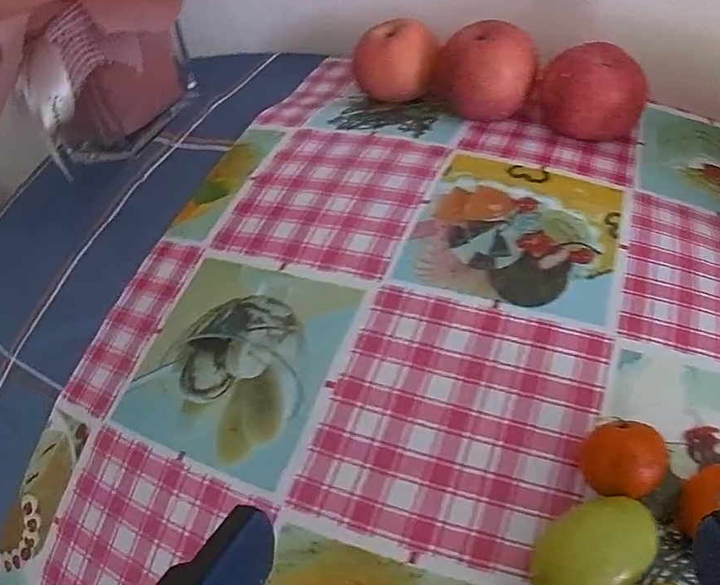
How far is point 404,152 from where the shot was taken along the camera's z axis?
1.105 ft

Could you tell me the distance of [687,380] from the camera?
0.202 meters

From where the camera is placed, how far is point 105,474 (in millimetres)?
235

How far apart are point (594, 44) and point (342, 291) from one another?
0.248m

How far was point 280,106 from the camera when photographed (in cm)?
41.3

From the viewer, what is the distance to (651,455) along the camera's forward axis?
16.1 centimetres

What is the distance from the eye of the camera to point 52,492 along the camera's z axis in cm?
23.4

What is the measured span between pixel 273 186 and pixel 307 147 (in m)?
0.044

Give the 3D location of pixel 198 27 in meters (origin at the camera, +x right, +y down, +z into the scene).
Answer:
(-0.204, -0.309, 0.516)

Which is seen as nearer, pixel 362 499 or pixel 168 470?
pixel 362 499

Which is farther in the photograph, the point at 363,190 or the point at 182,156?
the point at 182,156

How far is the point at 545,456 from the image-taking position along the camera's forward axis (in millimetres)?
199

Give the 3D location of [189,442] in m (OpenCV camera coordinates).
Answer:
(-0.089, 0.071, 0.237)

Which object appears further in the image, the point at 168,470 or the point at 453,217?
the point at 453,217

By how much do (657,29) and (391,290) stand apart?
301 millimetres

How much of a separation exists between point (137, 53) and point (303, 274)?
0.765 feet

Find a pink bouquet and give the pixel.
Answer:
(59,21)

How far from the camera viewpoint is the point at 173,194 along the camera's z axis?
1.205 ft
